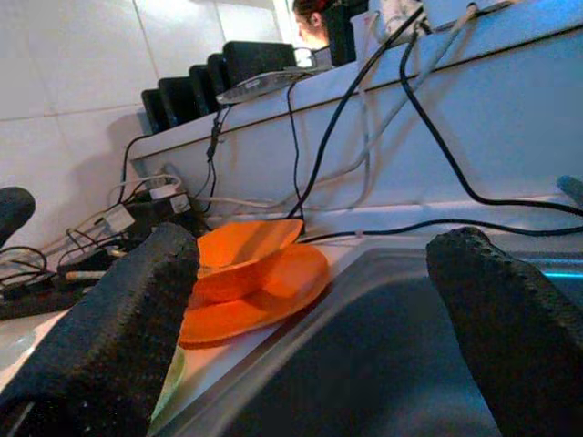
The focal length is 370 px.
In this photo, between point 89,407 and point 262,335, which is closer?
point 89,407

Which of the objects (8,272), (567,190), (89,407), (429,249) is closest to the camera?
(89,407)

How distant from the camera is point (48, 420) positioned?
0.165 feet

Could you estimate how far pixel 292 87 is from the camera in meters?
0.518

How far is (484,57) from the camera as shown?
0.376 metres

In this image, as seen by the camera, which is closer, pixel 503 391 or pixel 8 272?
pixel 503 391

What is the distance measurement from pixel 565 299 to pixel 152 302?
0.076 meters

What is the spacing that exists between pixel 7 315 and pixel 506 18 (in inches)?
31.88

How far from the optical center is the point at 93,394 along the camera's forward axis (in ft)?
0.178

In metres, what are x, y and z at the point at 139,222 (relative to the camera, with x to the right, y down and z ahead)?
(-0.306, 0.014, 0.732)

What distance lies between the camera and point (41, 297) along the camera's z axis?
23.34 inches

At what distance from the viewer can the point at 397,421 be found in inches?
15.58

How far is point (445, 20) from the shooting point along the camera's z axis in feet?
1.169

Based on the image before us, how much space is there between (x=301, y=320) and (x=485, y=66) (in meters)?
0.325

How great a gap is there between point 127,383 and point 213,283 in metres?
0.346

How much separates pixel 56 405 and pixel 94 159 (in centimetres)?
89.3

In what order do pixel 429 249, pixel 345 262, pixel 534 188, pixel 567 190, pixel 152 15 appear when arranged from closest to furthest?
pixel 429 249
pixel 567 190
pixel 534 188
pixel 345 262
pixel 152 15

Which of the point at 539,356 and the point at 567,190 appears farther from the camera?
the point at 567,190

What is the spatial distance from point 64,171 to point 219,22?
2.085 ft

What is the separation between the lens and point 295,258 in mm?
471

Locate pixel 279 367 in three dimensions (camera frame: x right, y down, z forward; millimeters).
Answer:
(-11, 130, 312)

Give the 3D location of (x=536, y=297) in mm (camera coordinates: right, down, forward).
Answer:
(45, 15, 66)

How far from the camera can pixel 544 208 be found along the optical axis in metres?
0.367
